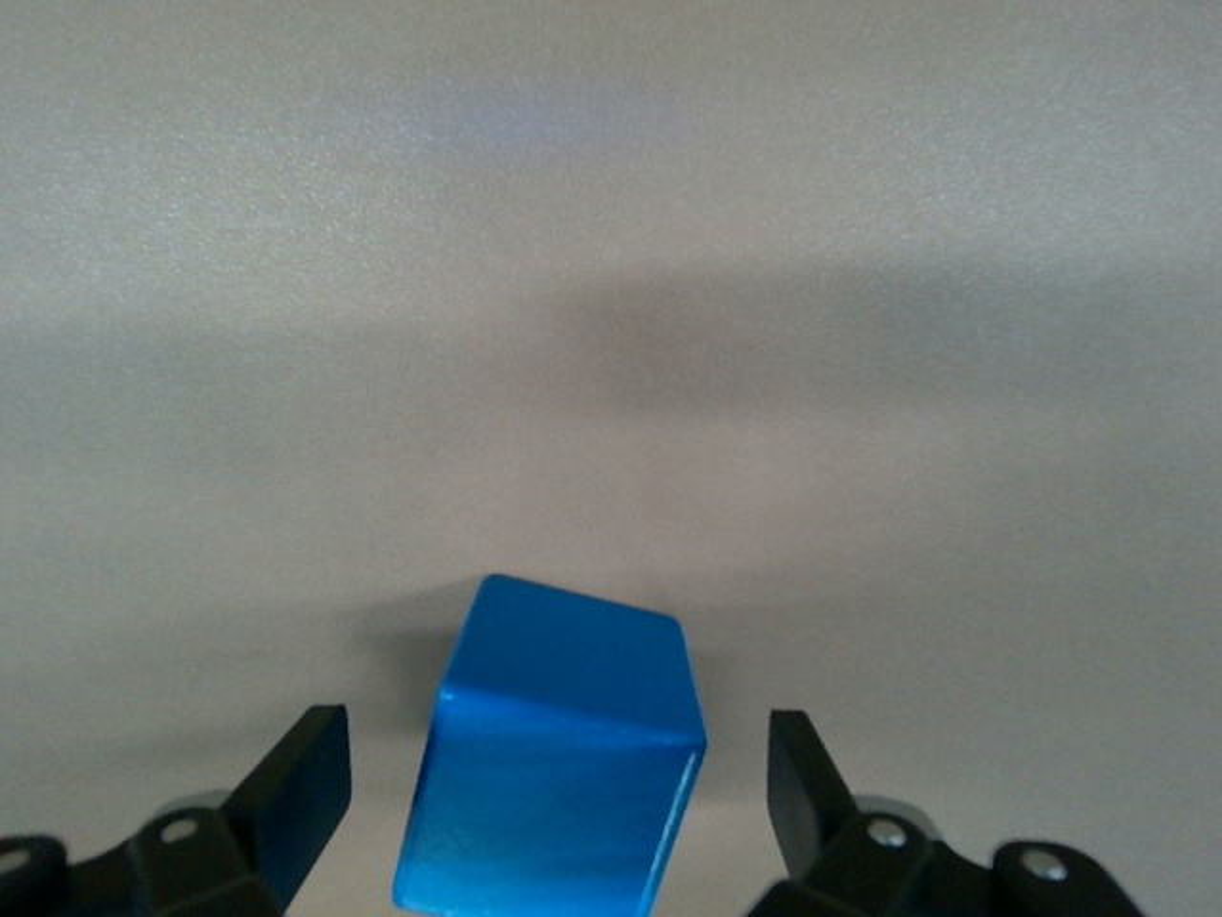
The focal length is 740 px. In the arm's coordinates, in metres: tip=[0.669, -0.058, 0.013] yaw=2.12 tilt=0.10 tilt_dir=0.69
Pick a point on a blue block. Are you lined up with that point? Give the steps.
Blue block: at (566, 736)
Where the gripper would land: (567, 730)
Gap right in the image ~ 0.002 m
Gap up in the image ~ 0.018 m
Image right, in the arm's axes = (cos(yaw), sin(yaw)) = (cos(2.12), sin(2.12)) = (-0.522, 0.853)
Image up, in the arm's axes = (-sin(yaw), cos(yaw)) = (-0.853, -0.522)
Move = gap right * image right + gap up * image up = 0.002 * (-0.522, 0.853) + 0.018 * (-0.853, -0.522) = (-0.016, -0.008) m
Target = tip + move = (0.669, -0.058) + (-0.016, -0.008) = (0.653, -0.066) m
Length of the move = sqrt((-0.016)**2 + (-0.008)**2) = 0.018 m
Lined up (within 0.02 m)? 0.018 < 0.02, so yes
